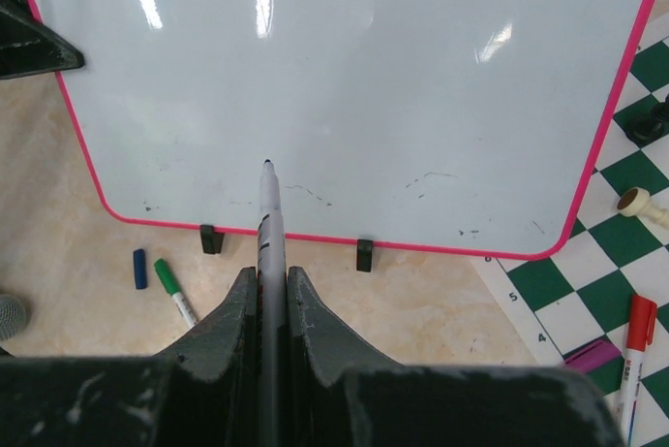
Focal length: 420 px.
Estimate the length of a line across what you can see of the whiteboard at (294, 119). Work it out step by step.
Real size ≈ 40.7 cm
Edge pixels: (74, 119), (608, 119)
Apparent size = 608 - 74 = 534 px
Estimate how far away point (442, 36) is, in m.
0.259
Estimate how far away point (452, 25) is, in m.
0.254
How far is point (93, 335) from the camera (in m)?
0.443
